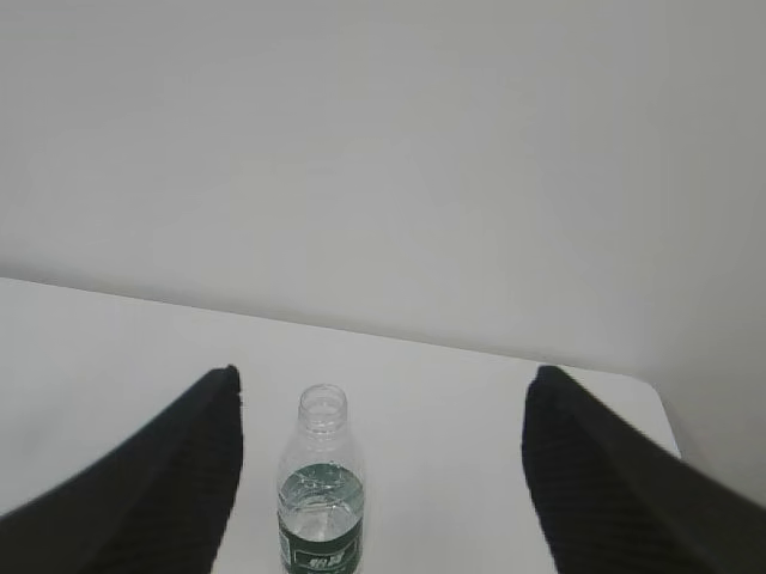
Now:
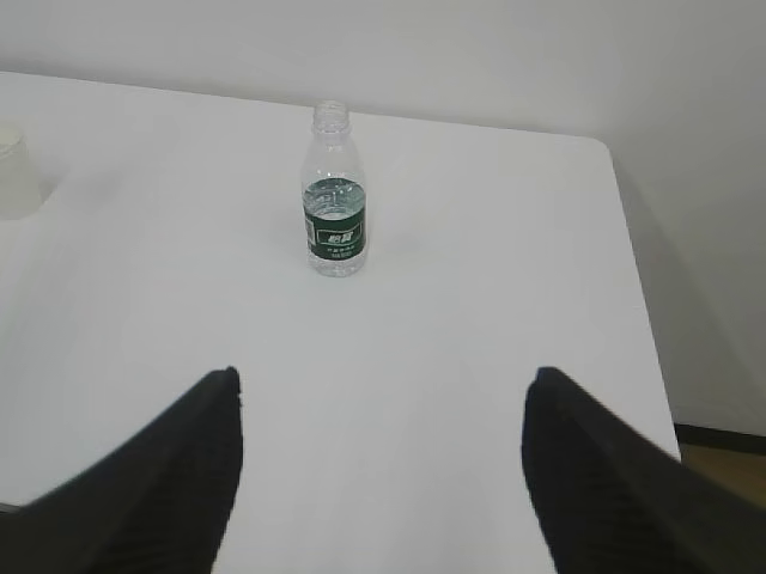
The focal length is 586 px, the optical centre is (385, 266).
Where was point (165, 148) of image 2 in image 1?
[116, 383]
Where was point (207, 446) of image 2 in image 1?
on the gripper
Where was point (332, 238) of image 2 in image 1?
[314, 561]
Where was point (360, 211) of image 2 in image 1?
[356, 524]
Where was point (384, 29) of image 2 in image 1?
[393, 248]
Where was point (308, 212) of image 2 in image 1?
[284, 526]
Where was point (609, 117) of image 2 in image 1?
[661, 355]
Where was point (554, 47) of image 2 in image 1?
[594, 276]
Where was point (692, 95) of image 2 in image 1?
[762, 336]
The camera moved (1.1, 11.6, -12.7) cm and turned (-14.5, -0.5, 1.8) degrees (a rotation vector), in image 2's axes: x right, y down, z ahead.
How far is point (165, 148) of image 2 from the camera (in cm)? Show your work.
Match in image 1: (116, 383)
Lens distortion: small
With the camera's turn undone = (116, 383) rotated by (14.5, 0.5, -1.8) degrees = (129, 241)
Shift in y = 241 − 148 = 93 px
Pixels from centre = 241 − 266 = -25 px
Depth = (focal length × move down − pixels from centre × move ahead) ÷ shift = (586 × 11.6 − (-25) × (-12.7)) ÷ 93 = (6797.6 − 317.5) ÷ 93 = 6480.1 ÷ 93 = 69.7 cm
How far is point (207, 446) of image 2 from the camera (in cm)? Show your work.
Match in image 1: it moves with the camera, so can't triangulate
Depth by eye ≈ 9.7 cm
